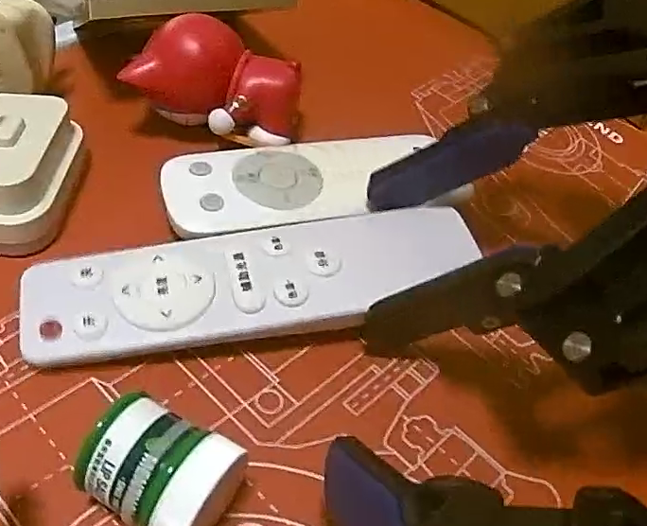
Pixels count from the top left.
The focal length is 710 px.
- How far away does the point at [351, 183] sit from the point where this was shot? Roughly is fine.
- 25cm
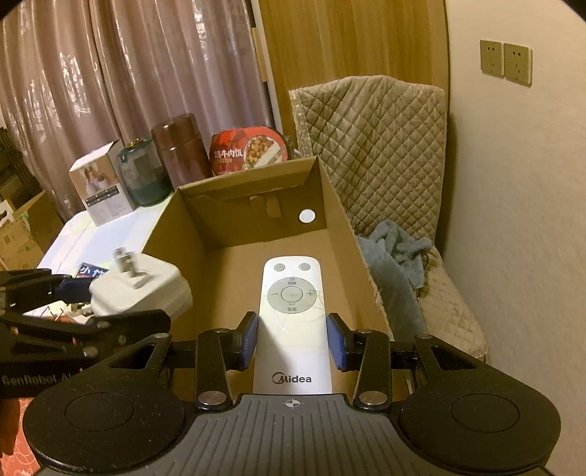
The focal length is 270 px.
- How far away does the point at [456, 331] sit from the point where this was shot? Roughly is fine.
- 58cm
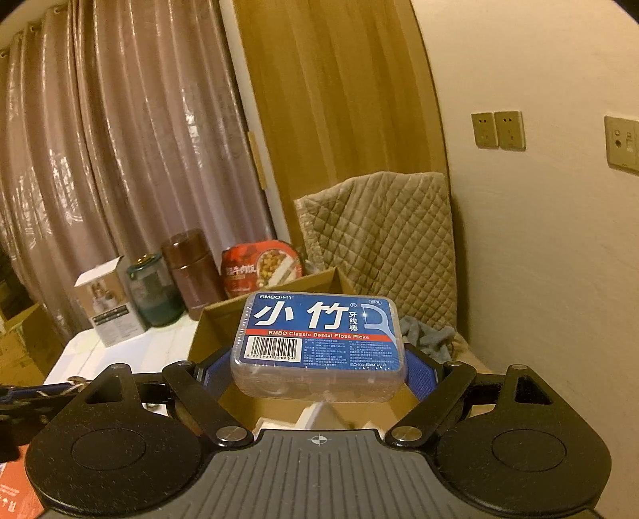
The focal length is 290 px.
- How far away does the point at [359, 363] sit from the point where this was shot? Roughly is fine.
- 12cm
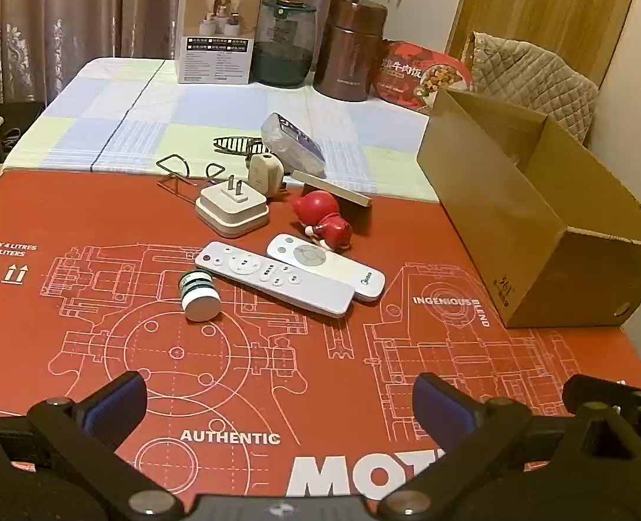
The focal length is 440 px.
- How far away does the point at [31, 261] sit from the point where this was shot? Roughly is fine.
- 36cm
